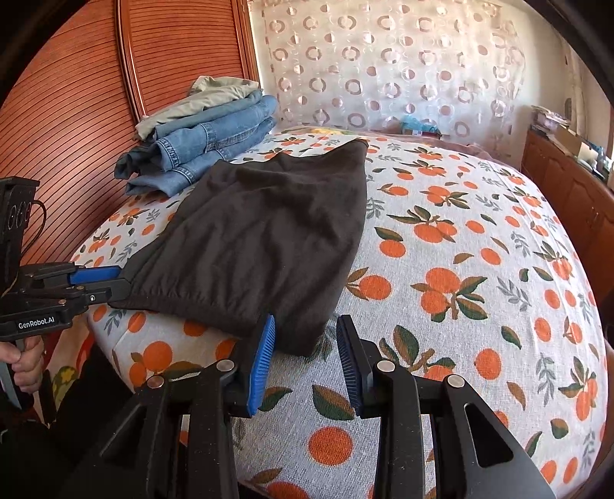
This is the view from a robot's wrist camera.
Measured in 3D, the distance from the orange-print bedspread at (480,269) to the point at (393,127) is 202.1 cm.
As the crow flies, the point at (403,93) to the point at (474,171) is 177.8 cm.
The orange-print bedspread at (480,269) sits 16.2 cm from the camera.
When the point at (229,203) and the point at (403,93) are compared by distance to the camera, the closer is the point at (229,203).
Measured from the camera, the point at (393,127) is 171.6 cm away.
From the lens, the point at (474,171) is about 29.6 cm away.
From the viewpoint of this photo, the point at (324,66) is 154.7 cm away.
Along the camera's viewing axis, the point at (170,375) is 13.1 cm out.
